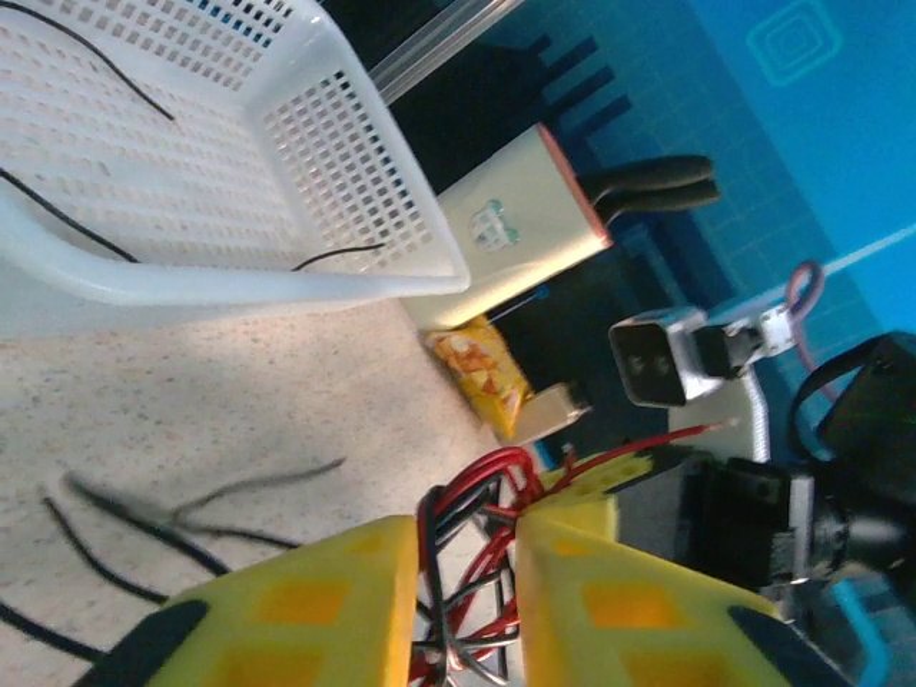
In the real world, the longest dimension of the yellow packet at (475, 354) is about 11 cm.
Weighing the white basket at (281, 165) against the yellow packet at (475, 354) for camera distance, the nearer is the white basket.
